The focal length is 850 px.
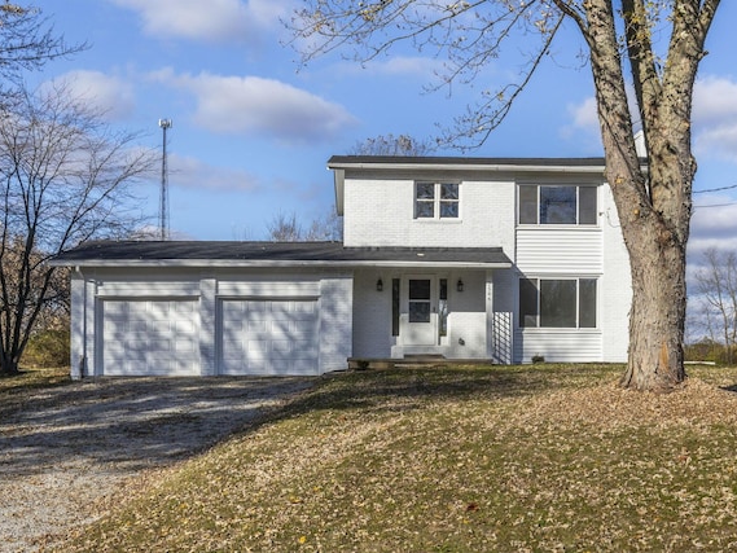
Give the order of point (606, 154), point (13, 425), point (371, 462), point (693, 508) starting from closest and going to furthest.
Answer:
point (693, 508) → point (371, 462) → point (606, 154) → point (13, 425)

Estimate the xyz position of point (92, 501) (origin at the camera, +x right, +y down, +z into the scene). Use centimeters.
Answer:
(-323, 263, 992)

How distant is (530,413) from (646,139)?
3.75 metres

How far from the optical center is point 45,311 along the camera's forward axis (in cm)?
2693

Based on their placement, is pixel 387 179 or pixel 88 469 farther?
pixel 387 179

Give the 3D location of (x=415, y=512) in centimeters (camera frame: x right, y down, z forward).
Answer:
(41, 206, 744)

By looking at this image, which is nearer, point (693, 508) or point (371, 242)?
point (693, 508)

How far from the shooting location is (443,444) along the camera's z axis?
940 centimetres

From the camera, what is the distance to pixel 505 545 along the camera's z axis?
6.58 m

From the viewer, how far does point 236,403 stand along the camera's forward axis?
16851mm

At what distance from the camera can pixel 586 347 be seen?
2302 cm

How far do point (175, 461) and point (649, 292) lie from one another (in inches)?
266

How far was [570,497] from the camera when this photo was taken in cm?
732

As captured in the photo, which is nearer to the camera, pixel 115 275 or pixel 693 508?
pixel 693 508

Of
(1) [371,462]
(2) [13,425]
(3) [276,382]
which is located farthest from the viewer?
(3) [276,382]

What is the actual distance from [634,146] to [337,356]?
38.9 ft

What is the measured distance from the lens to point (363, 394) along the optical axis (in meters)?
15.4

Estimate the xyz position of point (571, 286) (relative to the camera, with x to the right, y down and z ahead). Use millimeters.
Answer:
(5487, 280, 23106)

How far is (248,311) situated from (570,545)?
51.7ft

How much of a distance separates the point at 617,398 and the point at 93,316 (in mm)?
14830

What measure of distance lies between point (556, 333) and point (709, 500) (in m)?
16.2

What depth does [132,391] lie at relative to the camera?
1873cm

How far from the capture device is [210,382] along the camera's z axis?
19.9m
